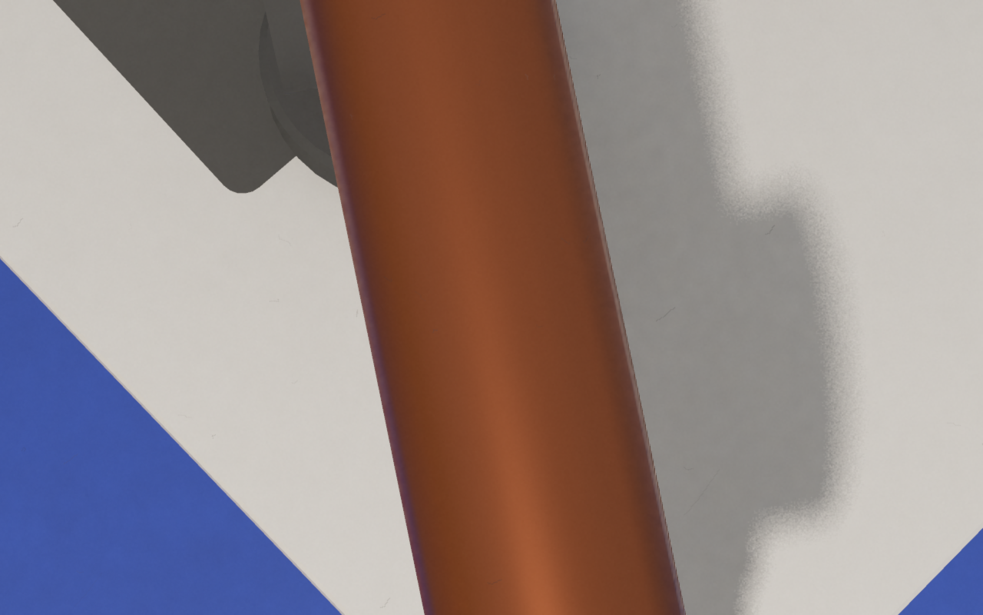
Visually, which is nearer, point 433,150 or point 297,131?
point 433,150

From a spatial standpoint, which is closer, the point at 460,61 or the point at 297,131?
the point at 460,61

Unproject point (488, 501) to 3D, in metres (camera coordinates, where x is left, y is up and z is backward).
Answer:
(0.001, -0.057, -0.681)

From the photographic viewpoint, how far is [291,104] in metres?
1.08

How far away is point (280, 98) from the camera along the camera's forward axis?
107.9cm

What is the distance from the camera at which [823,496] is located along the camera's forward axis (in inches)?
42.05

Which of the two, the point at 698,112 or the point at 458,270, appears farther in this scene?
the point at 698,112

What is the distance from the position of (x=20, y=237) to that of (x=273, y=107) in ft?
0.45

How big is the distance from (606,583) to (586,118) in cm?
46.6

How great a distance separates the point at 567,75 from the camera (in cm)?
71.7

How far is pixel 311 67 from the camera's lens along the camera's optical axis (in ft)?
3.12

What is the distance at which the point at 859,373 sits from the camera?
42.61 inches

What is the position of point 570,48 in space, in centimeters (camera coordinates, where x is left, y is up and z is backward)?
(-3.8, 12.4, -112.2)

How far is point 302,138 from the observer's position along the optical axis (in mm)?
1076

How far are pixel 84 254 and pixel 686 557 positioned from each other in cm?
31.5

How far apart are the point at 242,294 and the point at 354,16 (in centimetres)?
41.0

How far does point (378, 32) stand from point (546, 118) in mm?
56

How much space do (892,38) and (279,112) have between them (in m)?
0.30

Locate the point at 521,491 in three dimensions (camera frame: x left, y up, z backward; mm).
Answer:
(-9, -53, -679)

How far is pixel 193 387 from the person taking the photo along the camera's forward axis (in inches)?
42.60

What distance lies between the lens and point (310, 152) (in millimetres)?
1076
